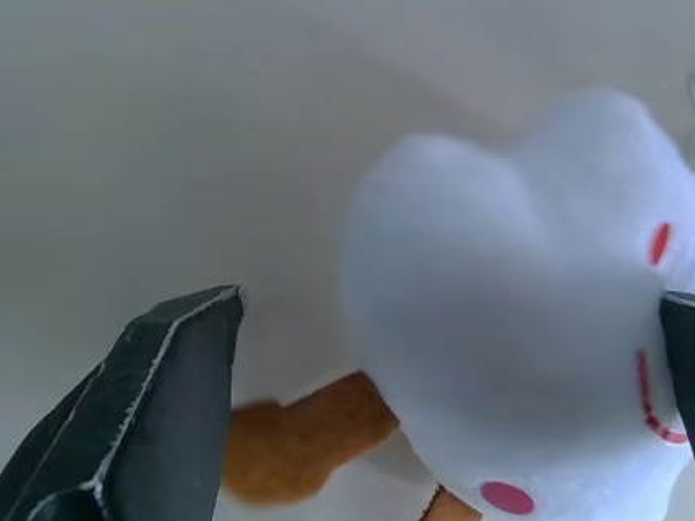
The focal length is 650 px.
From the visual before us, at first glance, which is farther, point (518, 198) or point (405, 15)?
point (405, 15)

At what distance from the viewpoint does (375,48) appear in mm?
135

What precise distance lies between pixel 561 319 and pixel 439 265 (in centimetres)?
1.8

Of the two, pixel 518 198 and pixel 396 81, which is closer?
pixel 518 198

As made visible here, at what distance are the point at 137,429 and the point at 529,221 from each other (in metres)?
0.057

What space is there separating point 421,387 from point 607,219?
3.7 cm

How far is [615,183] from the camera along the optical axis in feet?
0.318

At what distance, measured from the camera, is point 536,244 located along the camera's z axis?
90mm

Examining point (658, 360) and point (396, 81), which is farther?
point (396, 81)

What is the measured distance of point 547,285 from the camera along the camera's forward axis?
88mm

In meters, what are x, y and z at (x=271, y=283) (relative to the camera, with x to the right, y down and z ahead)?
(-0.013, 0.004, 0.113)

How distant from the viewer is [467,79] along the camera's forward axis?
14.1cm

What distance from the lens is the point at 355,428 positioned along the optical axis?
0.361ft

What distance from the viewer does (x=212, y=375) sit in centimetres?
8.9

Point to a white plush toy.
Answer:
(536, 334)

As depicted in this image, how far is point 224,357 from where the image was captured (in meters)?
0.095

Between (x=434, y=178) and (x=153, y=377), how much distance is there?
0.046 meters

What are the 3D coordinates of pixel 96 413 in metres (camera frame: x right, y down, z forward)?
(-0.025, 0.015, 0.067)
